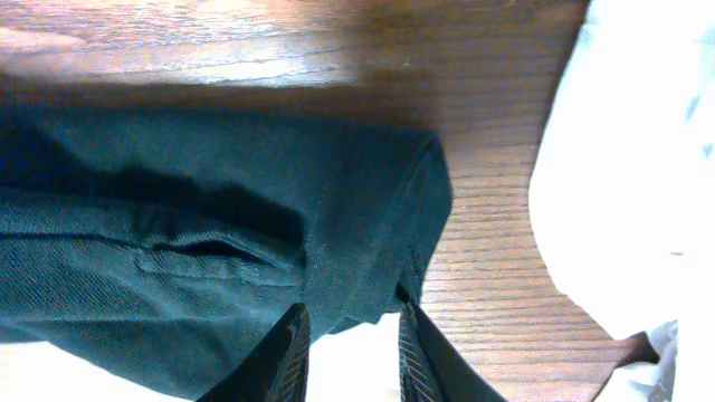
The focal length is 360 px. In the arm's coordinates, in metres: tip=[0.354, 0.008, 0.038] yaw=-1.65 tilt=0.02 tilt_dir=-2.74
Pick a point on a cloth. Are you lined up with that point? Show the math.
Cloth: pixel (621, 199)
Going straight down, the gripper lands at: (353, 288)
Offset right in the picture ~ 0.085 m
Offset up in the picture ~ 0.024 m
Picture right, in the arm's axes = (cos(yaw), sin(yaw)) = (cos(-1.65), sin(-1.65)) = (-0.079, -0.997)
Picture up, in the arm's axes = (-sin(yaw), cos(yaw)) = (0.997, -0.079)
Move = offset right * picture right + offset up * picture up = 0.085 * (-0.079, -0.997) + 0.024 * (0.997, -0.079) = (0.017, -0.087) m
New position = tip + move = (0.354, 0.008) + (0.017, -0.087) = (0.371, -0.079) m
Distance to move = sqrt(0.017**2 + (-0.087)**2) = 0.089 m
Lined up (within 0.02 m)? 0.089 >= 0.02, so no
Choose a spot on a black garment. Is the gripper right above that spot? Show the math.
Black garment: pixel (194, 218)
Going straight down, the gripper lands at: (353, 288)
Offset right in the picture ~ -0.048 m
Offset up in the picture ~ 0.020 m
Picture right, in the arm's axes = (cos(yaw), sin(yaw)) = (cos(-1.65), sin(-1.65)) = (-0.079, -0.997)
Picture up, in the arm's axes = (-sin(yaw), cos(yaw)) = (0.997, -0.079)
Move = offset right * picture right + offset up * picture up = -0.048 * (-0.079, -0.997) + 0.020 * (0.997, -0.079) = (0.024, 0.046) m
New position = tip + move = (0.354, 0.008) + (0.024, 0.046) = (0.378, 0.054) m
Distance to move = sqrt(0.024**2 + 0.046**2) = 0.052 m
Lined up (within 0.02 m)? 0.052 >= 0.02, so no
